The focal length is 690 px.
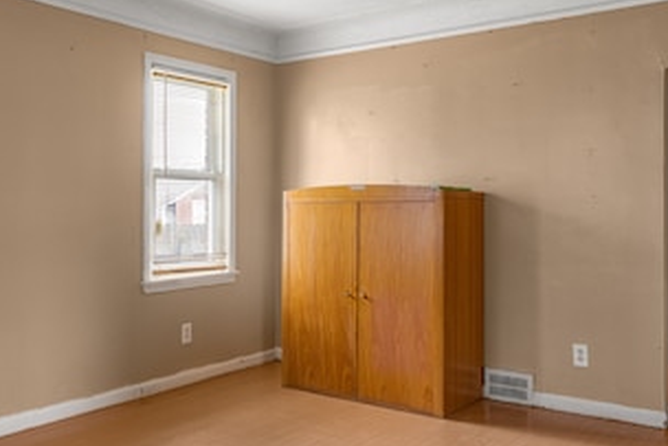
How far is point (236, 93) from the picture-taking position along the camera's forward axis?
5238 mm

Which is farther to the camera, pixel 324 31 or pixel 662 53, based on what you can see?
pixel 324 31

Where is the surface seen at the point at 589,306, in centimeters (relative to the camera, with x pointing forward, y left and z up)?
(434, -155, -51)

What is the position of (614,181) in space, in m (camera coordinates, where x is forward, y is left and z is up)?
(4.29, -1.67, 0.25)

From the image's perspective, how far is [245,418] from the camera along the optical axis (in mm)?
4096

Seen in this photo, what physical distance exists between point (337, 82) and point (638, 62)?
2.09 metres

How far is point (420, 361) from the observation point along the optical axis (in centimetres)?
428

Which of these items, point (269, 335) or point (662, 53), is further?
point (269, 335)

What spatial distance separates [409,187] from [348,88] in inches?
51.6

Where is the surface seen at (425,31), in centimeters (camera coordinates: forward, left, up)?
(490, -62, 133)

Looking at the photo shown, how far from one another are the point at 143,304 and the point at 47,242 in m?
0.85

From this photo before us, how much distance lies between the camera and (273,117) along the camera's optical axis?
5.62 metres

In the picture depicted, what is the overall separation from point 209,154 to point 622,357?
122 inches

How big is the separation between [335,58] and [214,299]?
6.77 ft

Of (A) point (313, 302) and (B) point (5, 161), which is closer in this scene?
(B) point (5, 161)

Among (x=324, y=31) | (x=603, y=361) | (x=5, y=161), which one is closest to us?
(x=5, y=161)

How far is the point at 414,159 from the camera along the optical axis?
197 inches

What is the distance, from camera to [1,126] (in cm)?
362

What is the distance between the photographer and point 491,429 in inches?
158

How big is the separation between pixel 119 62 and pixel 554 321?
3.21 m

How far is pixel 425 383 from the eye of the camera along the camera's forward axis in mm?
4261

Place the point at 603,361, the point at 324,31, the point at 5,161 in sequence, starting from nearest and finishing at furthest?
the point at 5,161 → the point at 603,361 → the point at 324,31

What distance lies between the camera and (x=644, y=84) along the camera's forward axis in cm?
418
